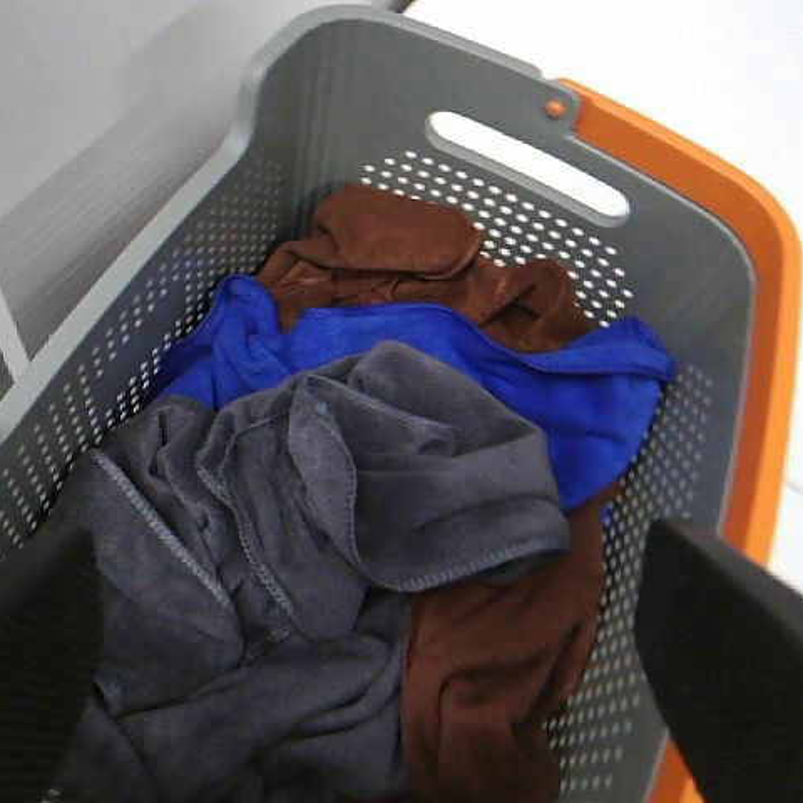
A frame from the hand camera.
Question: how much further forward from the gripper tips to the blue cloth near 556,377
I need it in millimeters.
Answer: Approximately 313 mm.

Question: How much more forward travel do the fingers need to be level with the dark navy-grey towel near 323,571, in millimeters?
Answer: Estimated 216 mm.

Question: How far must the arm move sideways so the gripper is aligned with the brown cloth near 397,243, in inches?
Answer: It comes to 0.9 in to the right.

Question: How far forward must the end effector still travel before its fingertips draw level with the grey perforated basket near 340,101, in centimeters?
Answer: Looks like 36.9 cm.

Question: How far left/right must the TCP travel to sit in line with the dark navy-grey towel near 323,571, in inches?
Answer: 0.7 in to the left or so.

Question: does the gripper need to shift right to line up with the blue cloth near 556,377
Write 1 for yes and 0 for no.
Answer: 1

